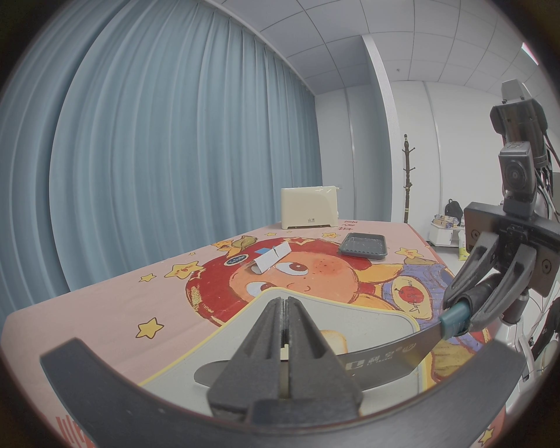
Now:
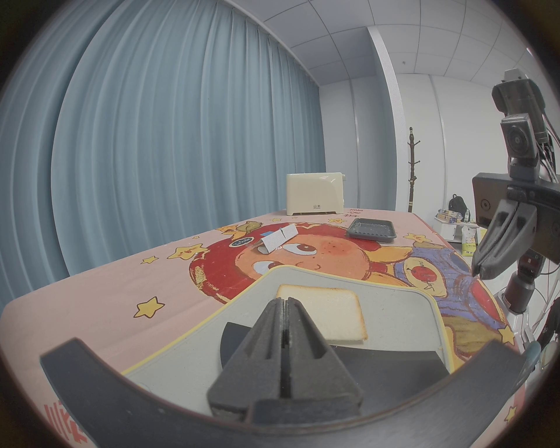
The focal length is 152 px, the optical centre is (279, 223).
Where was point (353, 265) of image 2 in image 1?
[342, 286]
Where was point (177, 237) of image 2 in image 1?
[174, 249]
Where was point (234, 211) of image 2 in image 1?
[231, 222]
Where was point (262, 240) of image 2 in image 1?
[255, 259]
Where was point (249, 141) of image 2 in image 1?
[245, 152]
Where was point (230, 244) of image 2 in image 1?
[225, 262]
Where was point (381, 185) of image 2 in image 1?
[377, 193]
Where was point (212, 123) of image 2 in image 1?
[209, 134]
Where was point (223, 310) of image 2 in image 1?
[218, 332]
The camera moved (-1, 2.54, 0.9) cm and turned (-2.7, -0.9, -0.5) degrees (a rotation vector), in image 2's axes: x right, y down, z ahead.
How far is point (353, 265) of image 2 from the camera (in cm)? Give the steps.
Same point in image 1: (342, 286)
Lens distortion: too large to triangulate
Depth by eye ≈ 20.3 cm
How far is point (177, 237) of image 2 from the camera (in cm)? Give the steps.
Same point in image 1: (174, 249)
Lens distortion: too large to triangulate
Depth by eye ≈ 76.6 cm
